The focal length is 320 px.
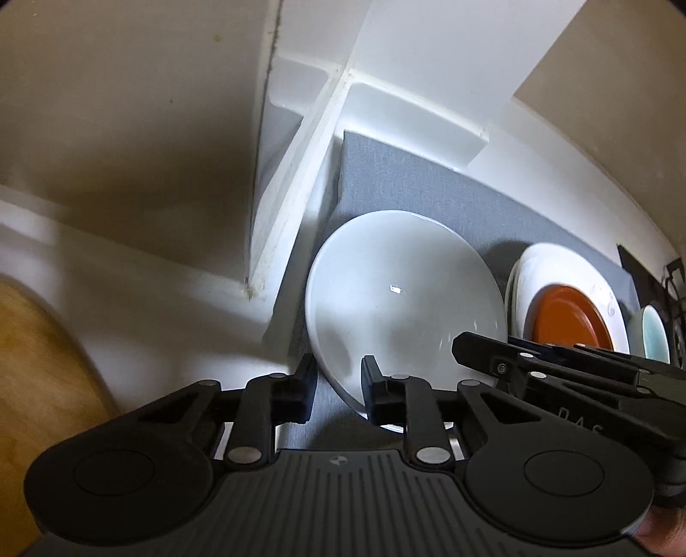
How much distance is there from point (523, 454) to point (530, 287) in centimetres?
22.5

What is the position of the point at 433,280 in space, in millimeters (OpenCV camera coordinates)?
(53, -4, 179)

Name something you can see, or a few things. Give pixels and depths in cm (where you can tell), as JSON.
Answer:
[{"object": "dark wire rack", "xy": [675, 279]}, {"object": "white bowl", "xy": [403, 300], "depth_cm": 18.2}, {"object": "grey mat", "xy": [429, 189], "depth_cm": 26.4}, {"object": "orange plate", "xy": [566, 319], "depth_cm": 25.6}, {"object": "pale teal bowl", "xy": [654, 339]}, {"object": "white flowered plate", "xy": [558, 266], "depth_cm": 25.7}]

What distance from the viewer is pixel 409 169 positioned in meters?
0.265

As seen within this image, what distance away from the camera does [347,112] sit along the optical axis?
0.258 metres

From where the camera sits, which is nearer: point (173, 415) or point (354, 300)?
point (173, 415)

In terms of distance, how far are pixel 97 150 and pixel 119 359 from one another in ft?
0.428

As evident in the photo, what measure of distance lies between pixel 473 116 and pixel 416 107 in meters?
0.056

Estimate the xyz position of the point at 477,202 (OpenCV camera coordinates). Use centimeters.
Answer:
(13.0, -8.0, 28.0)

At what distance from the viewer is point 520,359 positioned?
128mm

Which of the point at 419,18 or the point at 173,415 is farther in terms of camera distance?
the point at 419,18

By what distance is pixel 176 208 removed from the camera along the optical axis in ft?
0.307

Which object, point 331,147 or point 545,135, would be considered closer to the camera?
point 331,147

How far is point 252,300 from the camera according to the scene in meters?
0.146

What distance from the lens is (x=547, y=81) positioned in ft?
0.975

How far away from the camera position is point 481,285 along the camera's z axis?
0.566ft

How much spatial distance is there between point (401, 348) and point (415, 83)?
0.226m

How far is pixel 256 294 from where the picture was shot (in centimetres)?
14.7
